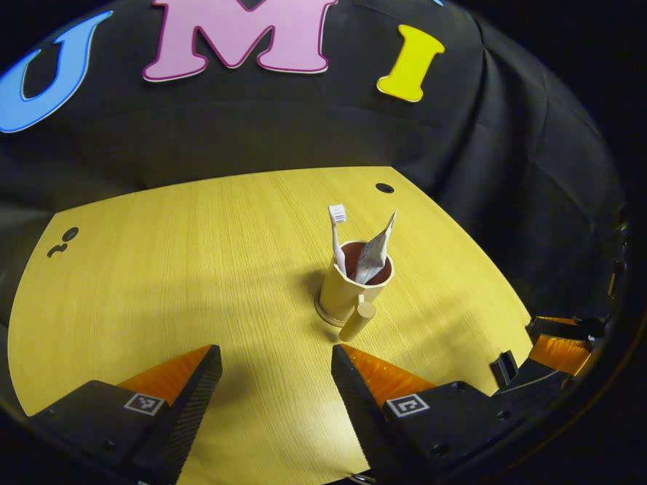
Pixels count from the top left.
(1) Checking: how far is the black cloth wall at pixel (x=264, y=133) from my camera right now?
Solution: around 469 mm
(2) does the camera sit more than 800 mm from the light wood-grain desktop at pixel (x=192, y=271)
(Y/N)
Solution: N
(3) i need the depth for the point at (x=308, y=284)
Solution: around 360 mm
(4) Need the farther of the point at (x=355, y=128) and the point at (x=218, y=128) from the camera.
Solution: the point at (x=355, y=128)
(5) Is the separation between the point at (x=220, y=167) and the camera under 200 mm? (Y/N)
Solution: N
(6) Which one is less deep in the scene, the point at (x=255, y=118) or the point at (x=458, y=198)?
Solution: the point at (x=255, y=118)
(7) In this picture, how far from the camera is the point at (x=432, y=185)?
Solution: around 832 mm
